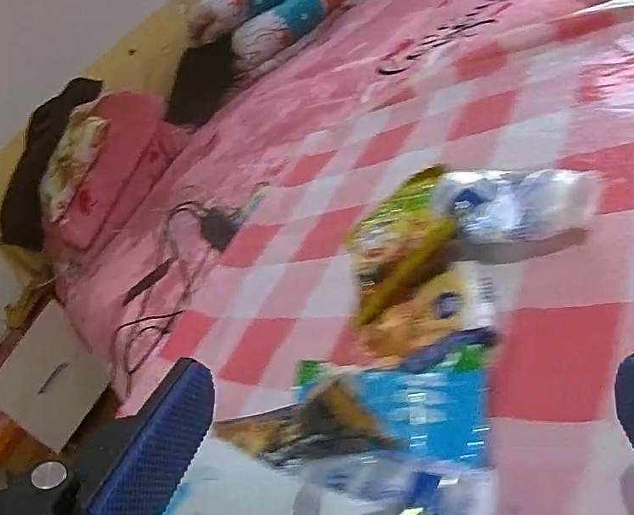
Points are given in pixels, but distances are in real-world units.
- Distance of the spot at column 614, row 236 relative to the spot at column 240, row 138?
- 131.8 cm
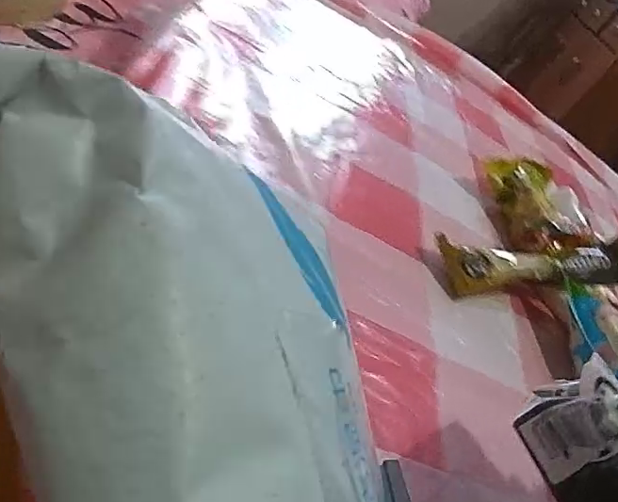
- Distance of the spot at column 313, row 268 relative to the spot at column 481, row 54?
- 278.1 cm
